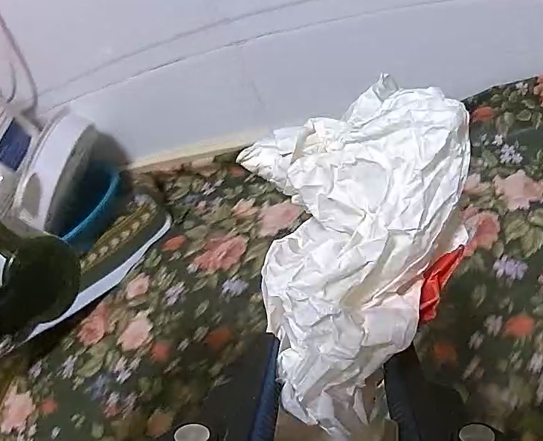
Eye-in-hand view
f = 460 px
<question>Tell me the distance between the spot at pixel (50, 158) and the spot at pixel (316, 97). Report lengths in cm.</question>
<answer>roughly 32.3 cm</answer>
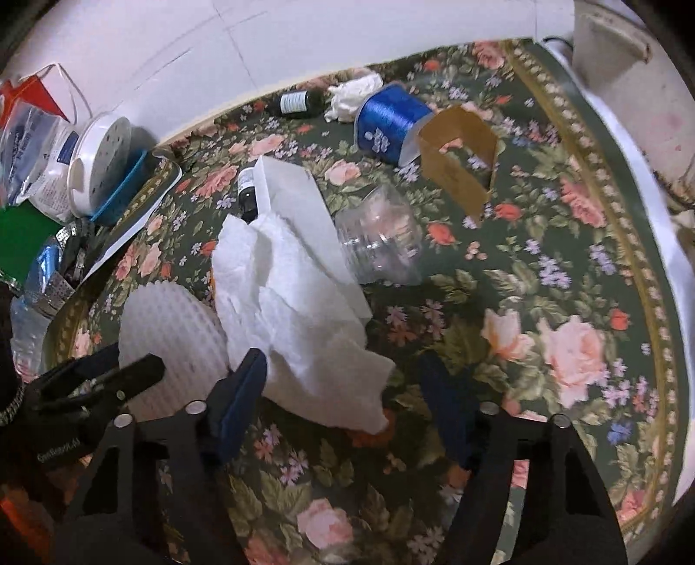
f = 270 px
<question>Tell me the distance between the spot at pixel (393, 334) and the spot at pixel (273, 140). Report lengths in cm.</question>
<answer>roughly 28.2 cm</answer>
